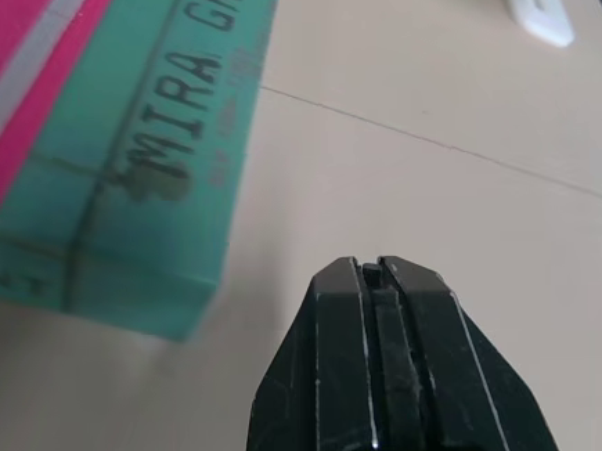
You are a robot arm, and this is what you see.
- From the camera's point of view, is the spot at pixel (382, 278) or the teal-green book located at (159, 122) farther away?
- The teal-green book located at (159, 122) is further.
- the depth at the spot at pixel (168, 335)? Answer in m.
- Maybe 0.136 m.
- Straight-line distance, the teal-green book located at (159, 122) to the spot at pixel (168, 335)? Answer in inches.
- Just about 2.1 in.
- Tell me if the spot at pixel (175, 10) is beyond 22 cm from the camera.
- No
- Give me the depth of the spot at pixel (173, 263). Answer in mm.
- Roughly 117 mm.
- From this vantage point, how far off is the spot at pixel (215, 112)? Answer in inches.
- Its depth is about 5.8 in.
